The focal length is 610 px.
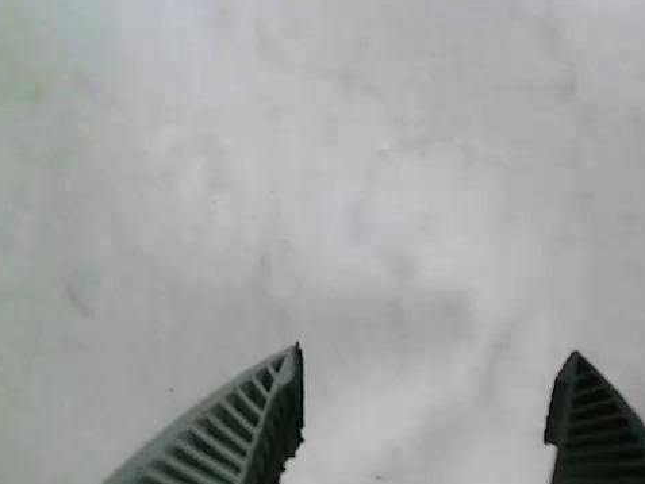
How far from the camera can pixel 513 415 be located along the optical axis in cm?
13.3

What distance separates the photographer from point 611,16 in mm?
129

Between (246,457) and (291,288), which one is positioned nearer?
(246,457)

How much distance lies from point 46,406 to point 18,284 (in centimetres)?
3.0

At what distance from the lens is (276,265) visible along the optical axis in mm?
140

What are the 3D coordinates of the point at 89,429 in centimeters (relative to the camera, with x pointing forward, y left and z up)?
(14.7, 5.6, -4.5)

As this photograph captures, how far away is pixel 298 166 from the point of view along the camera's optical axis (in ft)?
0.456

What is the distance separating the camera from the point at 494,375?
0.133 m

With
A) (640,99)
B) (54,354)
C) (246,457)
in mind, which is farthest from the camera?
(54,354)

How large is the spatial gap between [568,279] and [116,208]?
103 millimetres

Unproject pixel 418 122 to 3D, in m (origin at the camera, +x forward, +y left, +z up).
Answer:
(0.135, -0.021, 0.026)

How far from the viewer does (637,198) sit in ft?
0.423

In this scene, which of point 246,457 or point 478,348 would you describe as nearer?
point 246,457

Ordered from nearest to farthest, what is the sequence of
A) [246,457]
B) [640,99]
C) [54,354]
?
[246,457], [640,99], [54,354]

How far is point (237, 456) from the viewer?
0.098 metres

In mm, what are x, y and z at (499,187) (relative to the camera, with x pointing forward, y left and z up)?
(133, -38, 12)

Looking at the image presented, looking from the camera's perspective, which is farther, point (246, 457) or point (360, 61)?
point (360, 61)

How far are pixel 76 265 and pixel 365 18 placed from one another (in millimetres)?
88

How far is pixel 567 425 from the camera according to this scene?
4.67 inches

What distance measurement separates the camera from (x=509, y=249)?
13.3 centimetres

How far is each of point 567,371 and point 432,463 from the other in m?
0.035

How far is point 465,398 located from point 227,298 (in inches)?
2.28

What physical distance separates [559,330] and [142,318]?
0.308 feet
